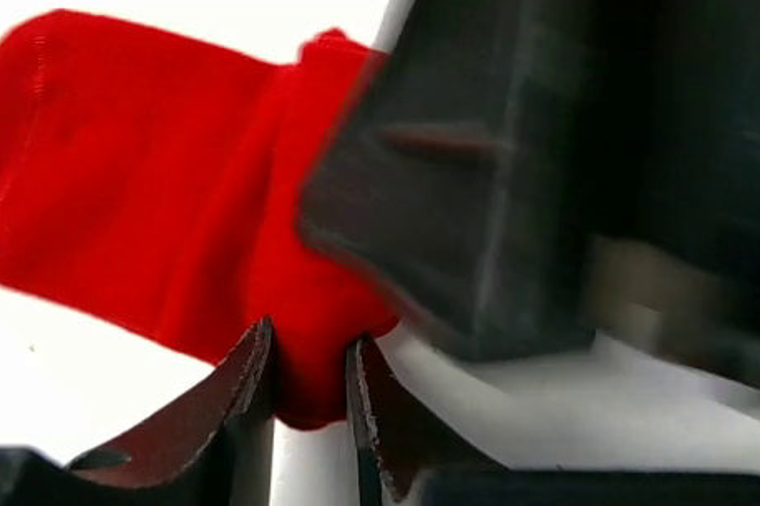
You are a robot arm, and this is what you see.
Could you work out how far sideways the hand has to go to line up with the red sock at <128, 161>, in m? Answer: Left by 0.052 m.
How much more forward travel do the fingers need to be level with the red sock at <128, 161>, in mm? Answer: About 51 mm.
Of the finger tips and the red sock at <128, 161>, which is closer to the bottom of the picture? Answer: The finger tips.
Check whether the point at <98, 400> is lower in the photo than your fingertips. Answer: Yes.
